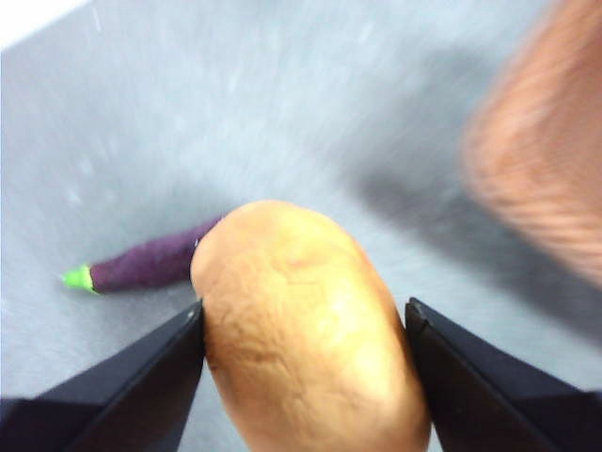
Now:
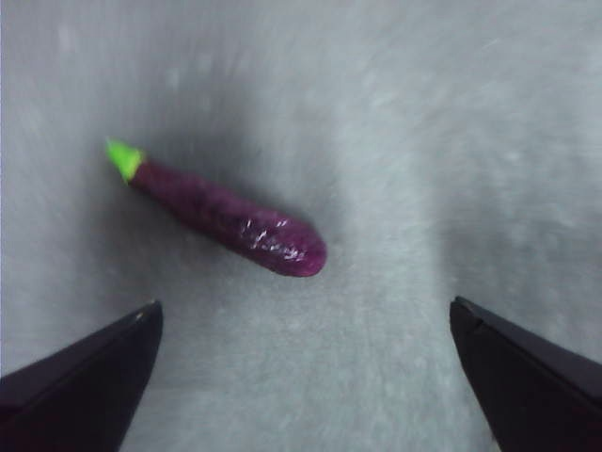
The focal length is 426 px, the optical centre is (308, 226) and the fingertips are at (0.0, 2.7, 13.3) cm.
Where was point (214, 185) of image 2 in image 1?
[155, 239]
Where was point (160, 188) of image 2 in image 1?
[116, 274]
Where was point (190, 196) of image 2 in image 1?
[141, 260]
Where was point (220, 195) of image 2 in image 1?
[160, 243]
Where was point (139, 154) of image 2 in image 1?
[87, 265]
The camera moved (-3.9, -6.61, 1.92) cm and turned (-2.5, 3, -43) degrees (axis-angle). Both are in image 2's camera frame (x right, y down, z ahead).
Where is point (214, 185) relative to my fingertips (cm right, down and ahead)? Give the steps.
Match in image 1: (155, 239)
Lens distortion: small
With the camera's turn undone = (155, 239) rotated by (2.5, -3, 43) degrees = (170, 104)
Parallax in y = 104 − 185 = -81 px
Pixels from centre = 104 − 226 = -122 px
Depth = (focal length × move down − pixels from centre × move ahead) / parallax = (426 × (-6.61) − (-122) × 1.92) / (-81) = (-2815.86 − (-234.24)) / (-81) = -2581.62 / (-81) = 31.9 cm
Right of the camera = (x − centre x) × depth / focal length = (214 − 308) × 31.9 / 426 = -7.0 cm
Down from the camera = (y − centre y) × depth / focal length = (185 − 226) × 31.9 / 426 = -3.1 cm
From the fingertips = (right, down, depth) − fingertips = (-7.0, -3.1, 31.9) − (0.0, 2.7, 13.3) = (-7.0, -5.8, 18.6) cm
Would the fingertips close on that exact spot? no
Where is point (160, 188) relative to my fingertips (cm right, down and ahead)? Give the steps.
Match in image 1: (116, 274)
Lens distortion: small
With the camera's turn undone = (116, 274) rotated by (2.5, -3, 43) degrees = (116, 102)
Parallax in y = 102 − 188 = -86 px
Pixels from centre = 102 − 226 = -124 px
Depth = (focal length × move down − pixels from centre × move ahead) / parallax = (426 × (-6.61) − (-124) × 1.92) / (-86) = (-2815.86 − (-238.08)) / (-86) = -2577.78 / (-86) = 30.0 cm
Right of the camera = (x − centre x) × depth / focal length = (160 − 308) × 30.0 / 426 = -10.4 cm
Down from the camera = (y − centre y) × depth / focal length = (188 − 226) × 30.0 / 426 = -2.7 cm
From the fingertips = (right, down, depth) − fingertips = (-10.4, -2.7, 30.0) − (0.0, 2.7, 13.3) = (-10.4, -5.4, 16.7) cm
Would the fingertips close on that exact spot? no
